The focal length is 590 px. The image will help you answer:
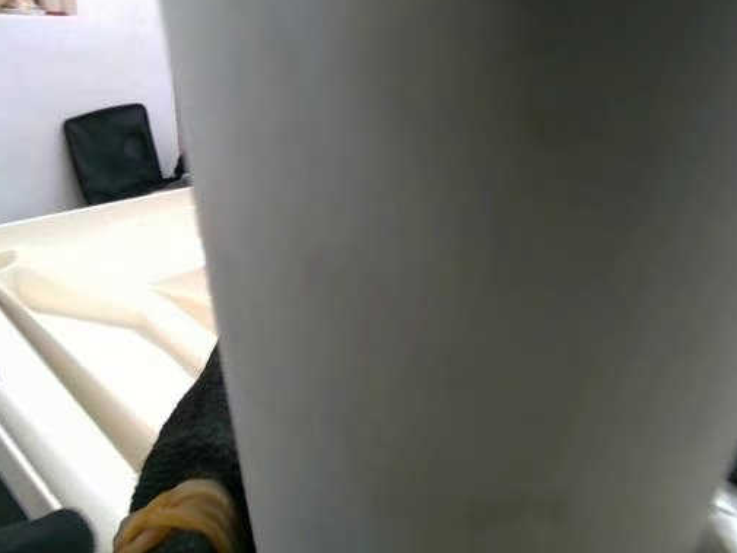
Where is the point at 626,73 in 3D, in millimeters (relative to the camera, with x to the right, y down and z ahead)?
(18, -14, 42)

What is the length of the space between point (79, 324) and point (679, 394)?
1.205 feet

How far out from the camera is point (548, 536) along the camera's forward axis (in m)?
0.06

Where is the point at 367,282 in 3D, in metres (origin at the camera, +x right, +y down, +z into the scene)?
(0.000, 0.000, 0.049)

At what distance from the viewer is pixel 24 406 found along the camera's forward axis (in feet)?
0.86

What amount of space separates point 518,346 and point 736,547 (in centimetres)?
4.2

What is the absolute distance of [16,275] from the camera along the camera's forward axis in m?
0.39

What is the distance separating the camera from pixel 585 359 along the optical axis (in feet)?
0.16

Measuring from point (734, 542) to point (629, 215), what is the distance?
0.154 ft

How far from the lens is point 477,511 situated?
0.185 feet

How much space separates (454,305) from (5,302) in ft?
1.23

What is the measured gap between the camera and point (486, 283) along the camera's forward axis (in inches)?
1.86

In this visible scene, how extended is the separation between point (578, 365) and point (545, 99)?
0.02 metres

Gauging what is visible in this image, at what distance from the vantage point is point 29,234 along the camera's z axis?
0.42 meters

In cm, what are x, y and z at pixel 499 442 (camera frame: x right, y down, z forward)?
(1.2, 1.5, 5.3)

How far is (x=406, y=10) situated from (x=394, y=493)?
42 millimetres

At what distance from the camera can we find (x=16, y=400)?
10.44 inches

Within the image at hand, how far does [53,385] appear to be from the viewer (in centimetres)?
28.3
